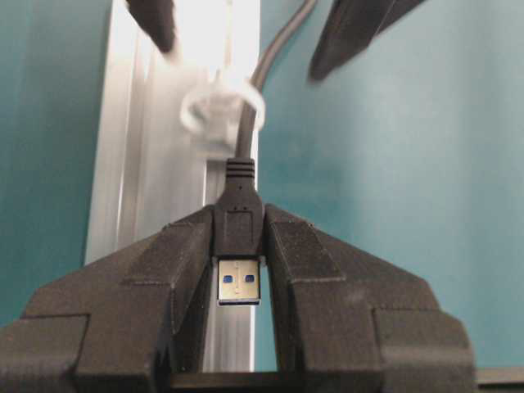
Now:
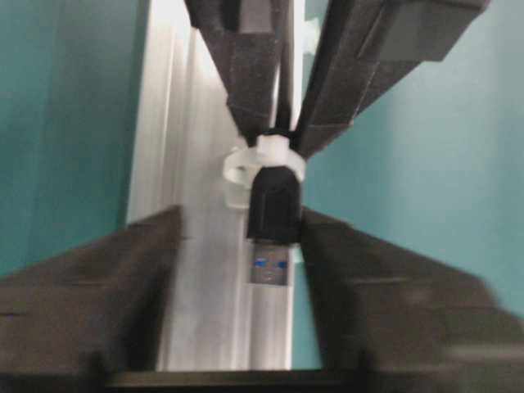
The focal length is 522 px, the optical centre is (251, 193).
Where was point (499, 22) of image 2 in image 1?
[468, 201]
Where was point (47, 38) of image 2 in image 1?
out of view
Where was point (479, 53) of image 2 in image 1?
[449, 238]
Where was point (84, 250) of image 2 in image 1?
on the gripper
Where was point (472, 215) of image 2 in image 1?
out of view
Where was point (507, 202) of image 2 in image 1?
out of view
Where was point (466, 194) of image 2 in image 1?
out of view
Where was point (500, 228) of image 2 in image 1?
out of view
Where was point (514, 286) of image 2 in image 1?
out of view
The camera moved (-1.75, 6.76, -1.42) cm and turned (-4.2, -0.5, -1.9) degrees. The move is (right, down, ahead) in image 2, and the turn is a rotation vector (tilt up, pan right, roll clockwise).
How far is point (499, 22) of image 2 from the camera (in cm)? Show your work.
Same point in image 1: (468, 201)
Lens distortion: small
Corrected for the turn = (468, 201) rotated by (4.2, 0.5, 1.9) degrees = (474, 170)
Parallax in y = 170 − 22 = 148 px
Pixels from centre = 170 − 193 = -23 px
Depth = (focal length × move down − pixels from centre × move ahead) / parallax = (522 × 6.76 − (-23) × (-1.42)) / 148 = (3528.72 − 32.66) / 148 = 3496.06 / 148 = 23.6 cm
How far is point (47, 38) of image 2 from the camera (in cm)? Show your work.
Same point in image 1: out of view, so can't triangulate
Depth by eye ≈ 22.5 cm
